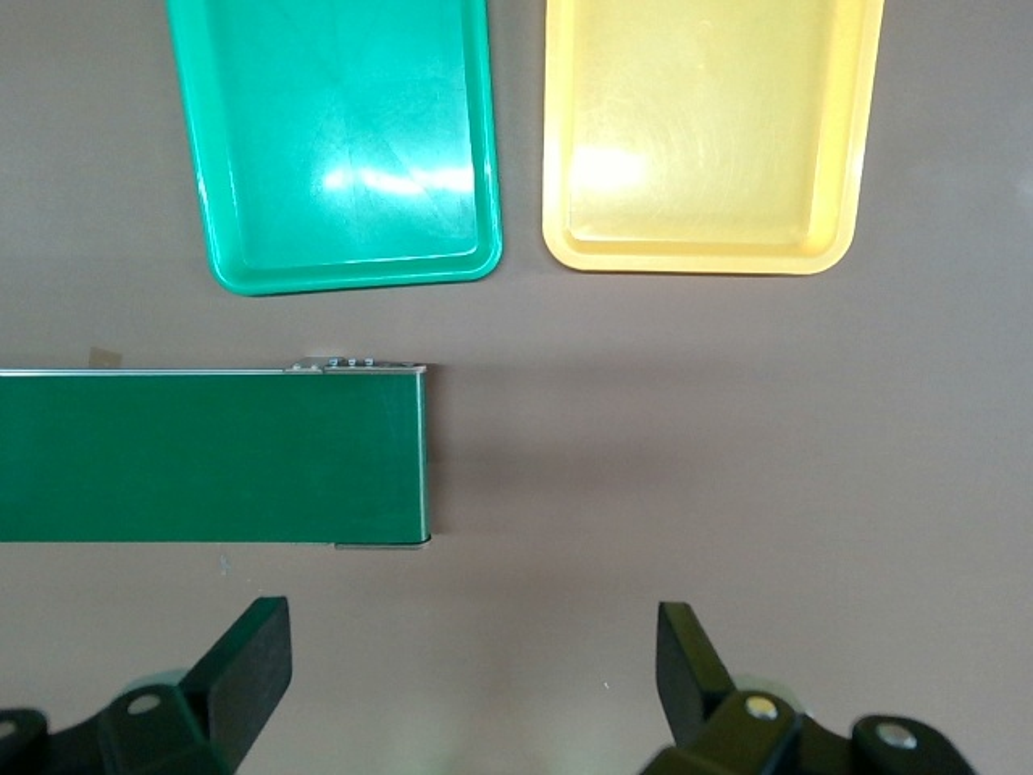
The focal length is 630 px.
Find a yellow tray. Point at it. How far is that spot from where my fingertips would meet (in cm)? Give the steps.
Where the fingertips would meet: at (479, 617), depth ~ 16.4 cm
Yellow tray: at (707, 120), depth ~ 53.0 cm
Forward = object depth - fingertip depth = 53.0 - 16.4 = 36.6 cm
Right of the fingertips ~ 17.0 cm
Down from the fingertips ~ -29.0 cm
Total distance = sqrt(forward**2 + right**2 + down**2) = sqrt(36.6**2 + 17.0**2 + (-29.0)**2) = 49.7 cm
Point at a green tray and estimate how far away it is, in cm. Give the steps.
Location: (342, 125)
Edge pixels: (192, 149), (493, 128)
Size in the image = sqrt((493 - 192)**2 + (149 - 128)**2) = 302 px
True size ~ 25.1 cm
Distance = focal length * true size / size in the image = 630 * 25.1 / 302 = 52.4 cm
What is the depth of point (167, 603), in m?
0.628
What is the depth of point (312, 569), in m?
0.620
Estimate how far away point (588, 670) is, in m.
0.646
